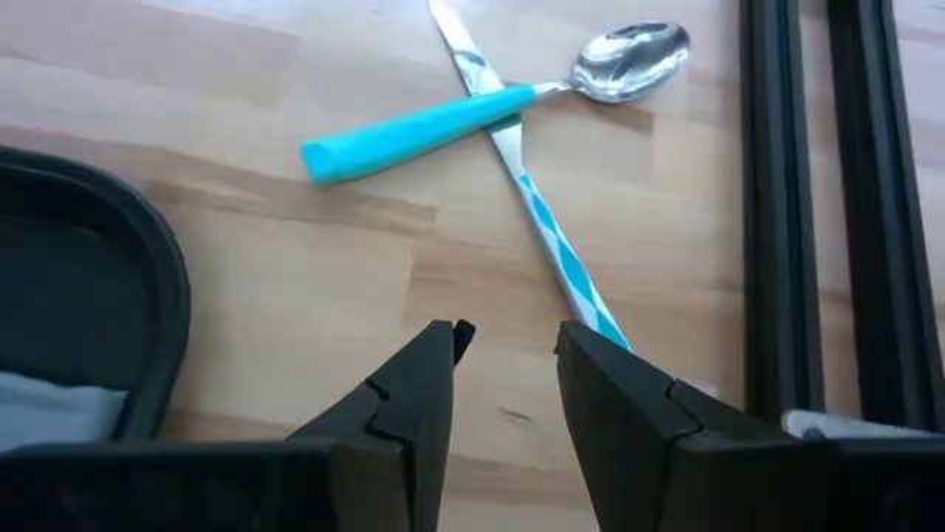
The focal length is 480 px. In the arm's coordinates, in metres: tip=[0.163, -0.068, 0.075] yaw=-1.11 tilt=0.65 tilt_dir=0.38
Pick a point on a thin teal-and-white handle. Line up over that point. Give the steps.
Thin teal-and-white handle: at (558, 256)
Spot straight below the gripper: (480, 375)
Offset right in the image ~ 0.035 m
Offset up in the image ~ 0.051 m
Image right, in the arm's axes = (cos(yaw), sin(yaw)) = (cos(-1.11), sin(-1.11)) = (0.445, -0.896)
Image up, in the arm's axes = (-sin(yaw), cos(yaw)) = (0.896, 0.445)
Move = offset right * image right + offset up * image up = 0.035 * (0.445, -0.896) + 0.051 * (0.896, 0.445) = (0.061, -0.009) m
New position = tip + move = (0.163, -0.068) + (0.061, -0.009) = (0.224, -0.077) m
Length of the move = sqrt(0.061**2 + (-0.009)**2) = 0.062 m
Lined up to begin with (within 0.02 m)? 0.062 >= 0.02, so no
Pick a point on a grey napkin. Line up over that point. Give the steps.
Grey napkin: at (50, 414)
Spot straight below the gripper: (480, 375)
Offset right in the image ~ -0.162 m
Offset up in the image ~ -0.016 m
Image right, in the arm's axes = (cos(yaw), sin(yaw)) = (cos(-1.11), sin(-1.11)) = (0.445, -0.896)
Image up, in the arm's axes = (-sin(yaw), cos(yaw)) = (0.896, 0.445)
Move = offset right * image right + offset up * image up = -0.162 * (0.445, -0.896) + (-0.016) * (0.896, 0.445) = (-0.086, 0.138) m
New position = tip + move = (0.163, -0.068) + (-0.086, 0.138) = (0.077, 0.070) m
Length of the move = sqrt((-0.086)**2 + 0.138**2) = 0.163 m
Lined up to begin with (within 0.02 m)? 0.163 >= 0.02, so no
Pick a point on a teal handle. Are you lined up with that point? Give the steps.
Teal handle: at (346, 155)
Spot straight below the gripper: (480, 375)
Offset right in the image ~ -0.058 m
Offset up in the image ~ 0.090 m
Image right, in the arm's axes = (cos(yaw), sin(yaw)) = (cos(-1.11), sin(-1.11)) = (0.445, -0.896)
Image up, in the arm's axes = (-sin(yaw), cos(yaw)) = (0.896, 0.445)
Move = offset right * image right + offset up * image up = -0.058 * (0.445, -0.896) + 0.090 * (0.896, 0.445) = (0.055, 0.092) m
New position = tip + move = (0.163, -0.068) + (0.055, 0.092) = (0.218, 0.024) m
Length of the move = sqrt(0.055**2 + 0.092**2) = 0.107 m
Lined up (within 0.02 m)? 0.107 >= 0.02, so no
